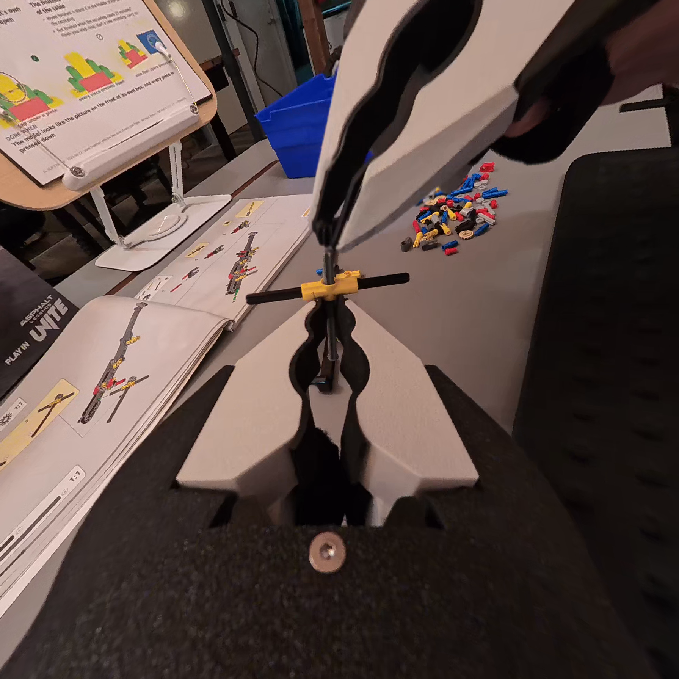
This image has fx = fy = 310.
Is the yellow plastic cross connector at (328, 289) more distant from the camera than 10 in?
no
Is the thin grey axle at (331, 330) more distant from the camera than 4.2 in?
yes
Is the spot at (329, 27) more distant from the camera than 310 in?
no
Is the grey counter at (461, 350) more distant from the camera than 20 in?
no
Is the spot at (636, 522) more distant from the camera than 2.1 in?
yes
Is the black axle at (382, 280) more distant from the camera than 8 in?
no
